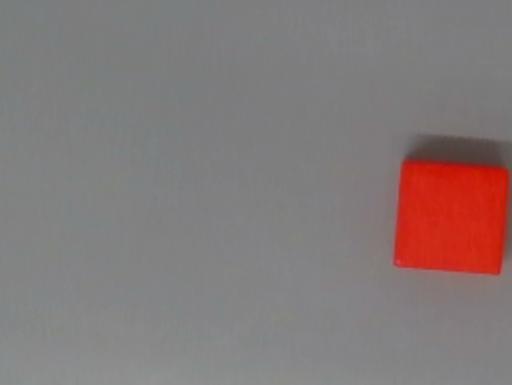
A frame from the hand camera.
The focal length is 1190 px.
How much jaw opening does the small red block require, in cm? -> 4 cm
For this image, determine the depth of the small red block. Answer in cm. -> Roughly 48 cm from the viewpoint.
what depth is the pale grey tray at
Answer in cm. -> I'd estimate 50 cm.
